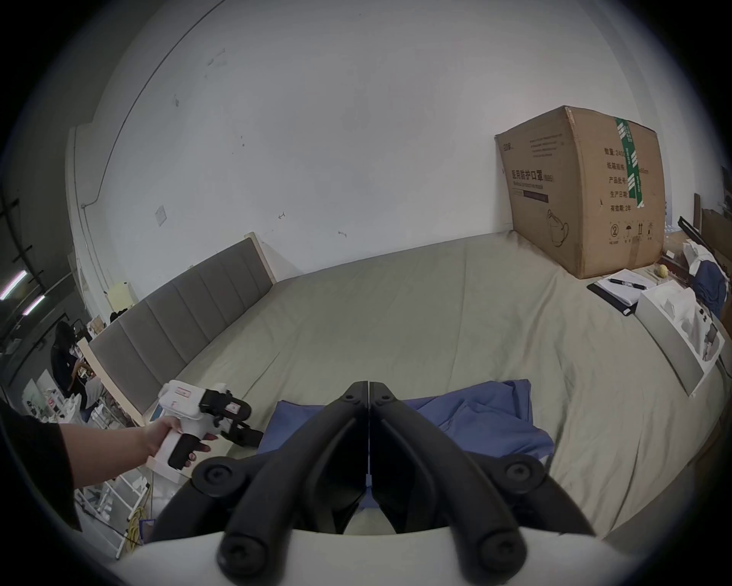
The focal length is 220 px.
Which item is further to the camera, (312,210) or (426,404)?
(312,210)

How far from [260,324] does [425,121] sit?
1.21 metres

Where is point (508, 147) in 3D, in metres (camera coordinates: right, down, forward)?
(0.634, -0.648, 0.677)

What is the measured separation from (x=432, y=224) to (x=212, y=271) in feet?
3.87

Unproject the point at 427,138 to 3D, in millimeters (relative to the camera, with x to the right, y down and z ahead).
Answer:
(301, -747, 848)

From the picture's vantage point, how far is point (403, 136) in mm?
867

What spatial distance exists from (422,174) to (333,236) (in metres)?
0.59

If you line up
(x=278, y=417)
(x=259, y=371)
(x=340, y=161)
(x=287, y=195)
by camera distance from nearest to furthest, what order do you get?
(x=278, y=417)
(x=259, y=371)
(x=340, y=161)
(x=287, y=195)

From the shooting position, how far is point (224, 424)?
0.29 m

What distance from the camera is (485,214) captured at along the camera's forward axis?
963mm

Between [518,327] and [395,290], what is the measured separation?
0.43 meters

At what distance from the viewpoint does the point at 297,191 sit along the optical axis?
1.11 metres

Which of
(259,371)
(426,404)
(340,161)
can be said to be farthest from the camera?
(340,161)

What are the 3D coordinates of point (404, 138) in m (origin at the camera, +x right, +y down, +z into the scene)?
(0.188, -0.752, 0.872)

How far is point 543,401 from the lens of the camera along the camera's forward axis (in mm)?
237

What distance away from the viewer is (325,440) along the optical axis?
61 millimetres

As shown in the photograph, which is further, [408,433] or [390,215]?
[390,215]

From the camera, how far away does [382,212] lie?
1.08 m

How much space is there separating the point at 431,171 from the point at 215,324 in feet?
4.32

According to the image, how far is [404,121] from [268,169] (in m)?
0.81

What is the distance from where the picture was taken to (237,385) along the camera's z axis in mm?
517

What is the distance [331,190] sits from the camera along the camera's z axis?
1.08 metres

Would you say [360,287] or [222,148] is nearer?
[360,287]
